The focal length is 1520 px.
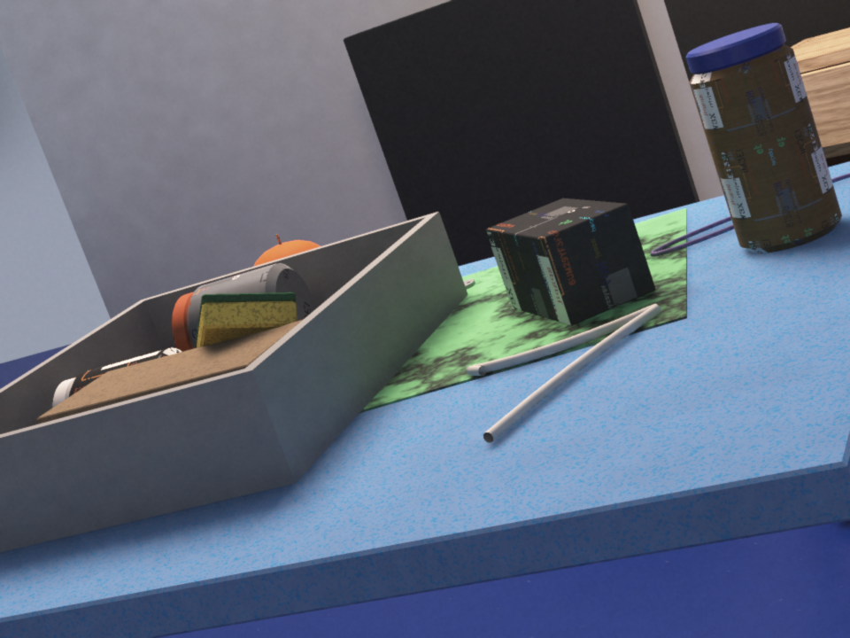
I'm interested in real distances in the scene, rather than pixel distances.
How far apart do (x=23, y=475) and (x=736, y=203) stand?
0.521m

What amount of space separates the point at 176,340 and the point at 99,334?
0.285 feet

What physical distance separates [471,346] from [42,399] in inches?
13.78

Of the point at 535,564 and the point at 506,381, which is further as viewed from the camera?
the point at 506,381

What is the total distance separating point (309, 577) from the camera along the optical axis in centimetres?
79.0

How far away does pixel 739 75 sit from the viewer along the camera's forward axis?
103.8 cm

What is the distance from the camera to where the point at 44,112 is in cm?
612.4

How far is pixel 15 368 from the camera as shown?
681.2cm

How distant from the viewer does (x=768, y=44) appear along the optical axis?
1.040m

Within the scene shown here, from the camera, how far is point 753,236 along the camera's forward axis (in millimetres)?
1076

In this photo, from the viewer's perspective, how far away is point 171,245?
593.4 centimetres

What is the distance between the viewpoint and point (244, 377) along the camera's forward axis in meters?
0.914

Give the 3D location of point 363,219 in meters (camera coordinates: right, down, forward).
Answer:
(-0.210, -0.341, 5.214)

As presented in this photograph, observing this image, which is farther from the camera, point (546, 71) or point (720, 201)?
point (546, 71)

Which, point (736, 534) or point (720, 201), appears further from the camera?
point (720, 201)

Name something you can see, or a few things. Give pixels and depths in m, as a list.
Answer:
- jar (763, 139): 1.046 m

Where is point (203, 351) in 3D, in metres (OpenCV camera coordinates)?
(-0.158, 0.023, 1.083)

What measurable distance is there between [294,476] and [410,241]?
0.321 metres
